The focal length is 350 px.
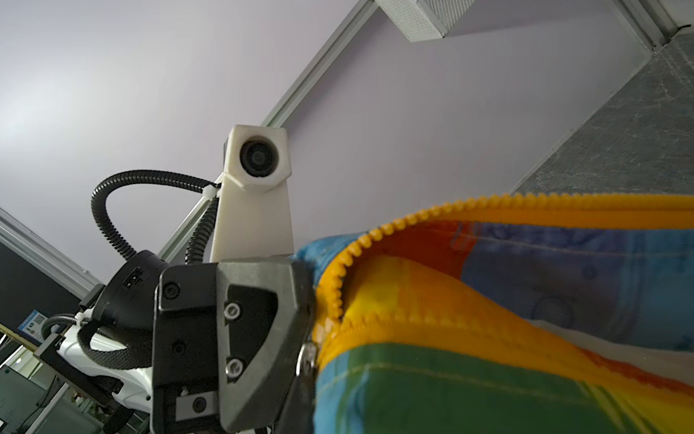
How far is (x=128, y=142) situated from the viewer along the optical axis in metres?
0.60

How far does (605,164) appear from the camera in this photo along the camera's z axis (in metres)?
0.52

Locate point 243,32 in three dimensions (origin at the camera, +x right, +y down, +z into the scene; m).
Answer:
(-0.174, -0.288, 0.560)

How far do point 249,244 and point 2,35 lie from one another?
2.246 ft

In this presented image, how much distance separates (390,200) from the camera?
2.204ft

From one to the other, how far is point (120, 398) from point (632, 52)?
0.90m

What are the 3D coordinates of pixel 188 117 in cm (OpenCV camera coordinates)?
(-28.3, -16.6, 59.7)

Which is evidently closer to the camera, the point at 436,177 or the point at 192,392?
the point at 192,392

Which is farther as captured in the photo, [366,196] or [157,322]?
[366,196]

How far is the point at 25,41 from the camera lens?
1.747 feet

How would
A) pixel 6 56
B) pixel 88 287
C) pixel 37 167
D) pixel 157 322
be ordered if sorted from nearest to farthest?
pixel 157 322, pixel 6 56, pixel 37 167, pixel 88 287

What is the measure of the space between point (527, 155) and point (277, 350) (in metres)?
0.65

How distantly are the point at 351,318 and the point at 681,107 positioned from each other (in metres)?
0.59

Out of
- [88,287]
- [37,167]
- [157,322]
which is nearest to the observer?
[157,322]

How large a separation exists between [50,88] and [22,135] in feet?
0.34

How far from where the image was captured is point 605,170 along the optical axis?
0.51m

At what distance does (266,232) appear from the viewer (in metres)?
0.20

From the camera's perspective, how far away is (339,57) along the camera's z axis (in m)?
0.59

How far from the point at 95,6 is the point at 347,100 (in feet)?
1.45

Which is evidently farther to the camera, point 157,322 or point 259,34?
point 259,34

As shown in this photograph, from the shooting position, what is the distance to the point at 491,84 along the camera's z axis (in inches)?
24.51

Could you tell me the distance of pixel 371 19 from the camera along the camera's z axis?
0.57 meters

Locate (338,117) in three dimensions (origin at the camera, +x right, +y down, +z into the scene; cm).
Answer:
(-1.8, -16.5, 61.8)
